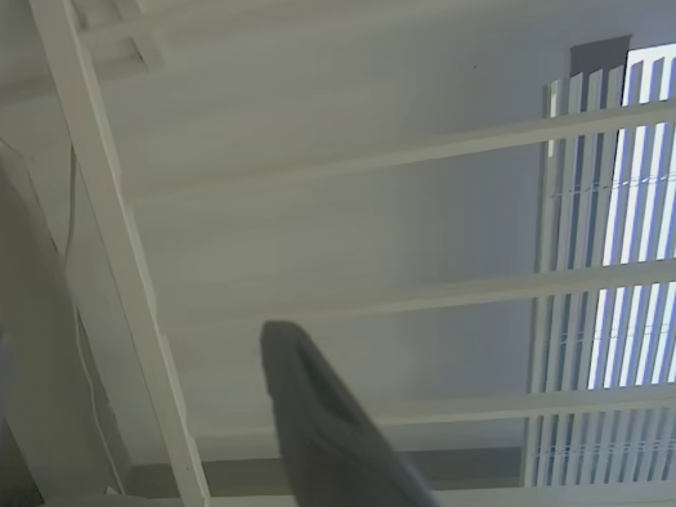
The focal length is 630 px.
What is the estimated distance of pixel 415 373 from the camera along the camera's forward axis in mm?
1204

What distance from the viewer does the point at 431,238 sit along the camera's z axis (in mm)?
1126

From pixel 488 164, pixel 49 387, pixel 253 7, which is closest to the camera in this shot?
pixel 253 7

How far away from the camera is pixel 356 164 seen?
74.9 centimetres

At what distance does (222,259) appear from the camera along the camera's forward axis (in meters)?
1.107

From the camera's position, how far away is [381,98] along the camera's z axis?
0.983m

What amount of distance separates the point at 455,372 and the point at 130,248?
2.171ft

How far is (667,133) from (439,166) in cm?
28.7

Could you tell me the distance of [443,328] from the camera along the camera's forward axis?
1178 mm

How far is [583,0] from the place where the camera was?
87.7cm

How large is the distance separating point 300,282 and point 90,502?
0.540 meters

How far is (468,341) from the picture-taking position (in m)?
1.190

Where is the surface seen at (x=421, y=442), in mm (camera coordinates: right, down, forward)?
(149, 352, 1272)

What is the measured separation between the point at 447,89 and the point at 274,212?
317 millimetres

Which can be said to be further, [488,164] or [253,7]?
[488,164]

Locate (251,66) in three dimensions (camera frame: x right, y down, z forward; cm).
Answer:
(-11.4, -25.6, 86.0)

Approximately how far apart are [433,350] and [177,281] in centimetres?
46.5

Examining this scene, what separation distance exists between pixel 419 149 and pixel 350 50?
0.208 metres

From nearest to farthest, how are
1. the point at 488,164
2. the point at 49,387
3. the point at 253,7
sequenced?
the point at 253,7 → the point at 49,387 → the point at 488,164

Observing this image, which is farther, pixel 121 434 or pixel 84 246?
pixel 121 434

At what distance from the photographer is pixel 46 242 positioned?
36.96 inches

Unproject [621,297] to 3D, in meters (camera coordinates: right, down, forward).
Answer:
(0.359, 0.058, 0.961)
